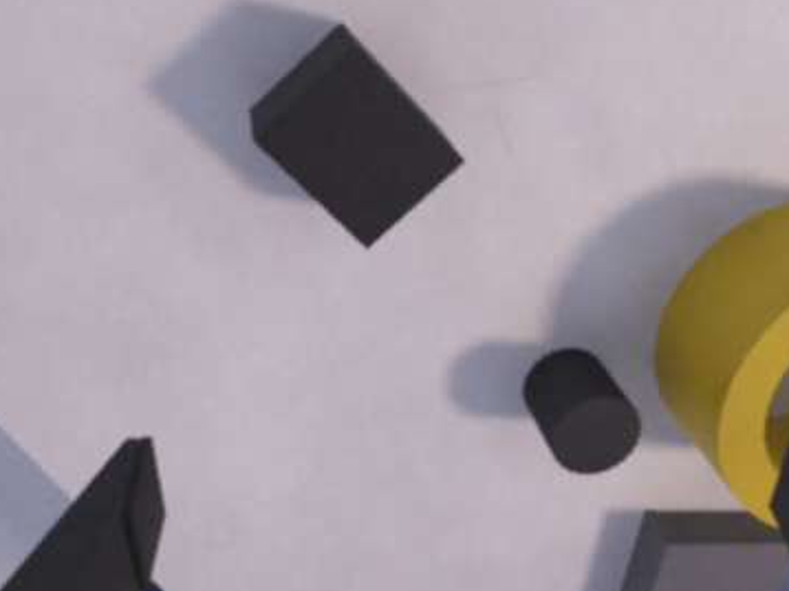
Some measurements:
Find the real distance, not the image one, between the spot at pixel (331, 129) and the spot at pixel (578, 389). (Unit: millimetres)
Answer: 126
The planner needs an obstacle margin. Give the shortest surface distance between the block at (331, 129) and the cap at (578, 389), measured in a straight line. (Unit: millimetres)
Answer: 90
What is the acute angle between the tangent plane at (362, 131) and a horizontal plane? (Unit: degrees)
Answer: 0
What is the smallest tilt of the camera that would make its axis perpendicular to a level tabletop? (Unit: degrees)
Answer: 29
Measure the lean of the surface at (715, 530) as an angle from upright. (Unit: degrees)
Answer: 0
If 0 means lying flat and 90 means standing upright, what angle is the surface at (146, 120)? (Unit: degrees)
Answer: 0
